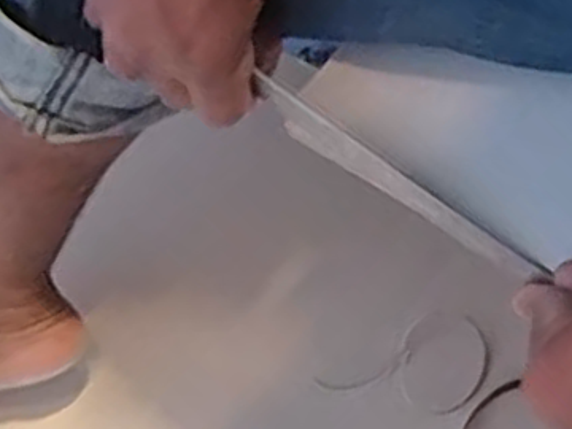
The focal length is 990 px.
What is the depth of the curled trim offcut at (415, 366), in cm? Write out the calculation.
Opposite edges: (332, 393), (467, 316)
Real size ≈ 11.6 cm
Size in the image = √((467 − 332)² + (393 − 316)²) = 155 px
Depth = focal length × real size ÷ size in the image = 990 × 11.6 ÷ 155 = 74.1 cm
